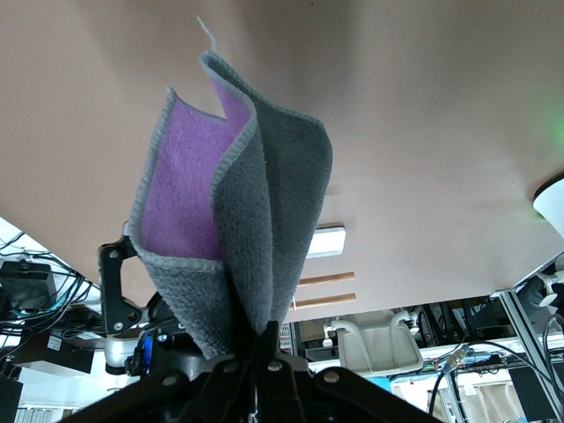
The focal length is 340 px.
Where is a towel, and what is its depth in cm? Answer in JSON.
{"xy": [226, 211], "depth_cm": 13.4}
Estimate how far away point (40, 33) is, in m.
0.325
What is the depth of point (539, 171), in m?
0.599
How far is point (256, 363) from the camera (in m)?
0.125
